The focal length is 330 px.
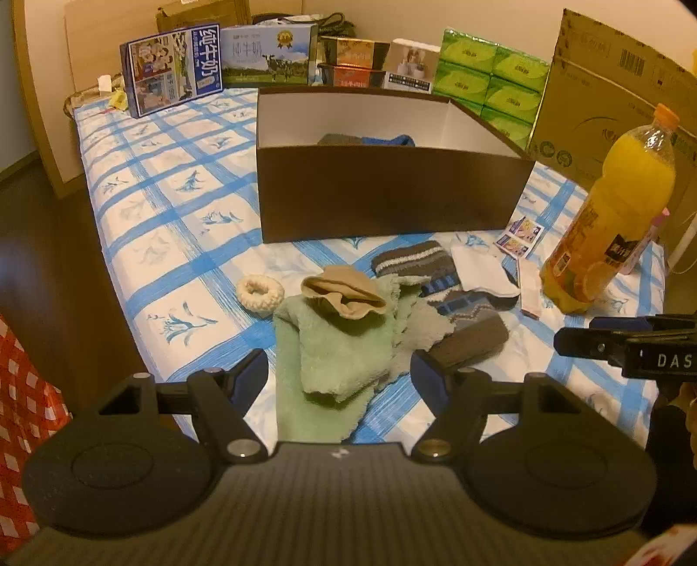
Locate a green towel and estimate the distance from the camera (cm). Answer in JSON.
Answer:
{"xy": [331, 348], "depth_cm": 22.9}

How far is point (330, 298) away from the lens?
0.812 feet

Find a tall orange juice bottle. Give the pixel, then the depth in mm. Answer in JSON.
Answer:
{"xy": [610, 217], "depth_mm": 243}

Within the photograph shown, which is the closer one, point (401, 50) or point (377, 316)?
point (377, 316)

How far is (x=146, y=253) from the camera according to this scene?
33.7 centimetres

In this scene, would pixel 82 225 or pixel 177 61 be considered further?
pixel 82 225

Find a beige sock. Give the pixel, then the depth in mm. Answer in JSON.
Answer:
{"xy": [344, 295], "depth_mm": 257}

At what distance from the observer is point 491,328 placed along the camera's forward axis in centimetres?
27.8

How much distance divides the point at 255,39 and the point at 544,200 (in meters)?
0.853

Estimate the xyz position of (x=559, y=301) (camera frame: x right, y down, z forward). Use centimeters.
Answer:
(26.8, 3.1, 33.0)

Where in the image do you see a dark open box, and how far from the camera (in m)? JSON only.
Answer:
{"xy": [391, 191], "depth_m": 0.343}

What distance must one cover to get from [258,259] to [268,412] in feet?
0.560

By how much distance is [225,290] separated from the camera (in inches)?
12.27

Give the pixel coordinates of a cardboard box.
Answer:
(610, 87)

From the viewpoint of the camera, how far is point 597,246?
0.266 m

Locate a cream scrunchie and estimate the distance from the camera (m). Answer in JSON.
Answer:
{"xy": [259, 293], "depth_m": 0.310}

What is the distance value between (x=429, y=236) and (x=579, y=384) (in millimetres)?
256

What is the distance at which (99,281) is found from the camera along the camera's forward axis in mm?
968

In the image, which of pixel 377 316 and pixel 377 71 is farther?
pixel 377 71

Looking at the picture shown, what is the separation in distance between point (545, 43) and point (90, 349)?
1912 millimetres

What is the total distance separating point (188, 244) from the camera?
0.351 meters

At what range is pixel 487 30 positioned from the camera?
0.930 metres

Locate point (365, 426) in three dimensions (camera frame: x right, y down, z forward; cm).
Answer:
(1.9, 11.6, 23.1)
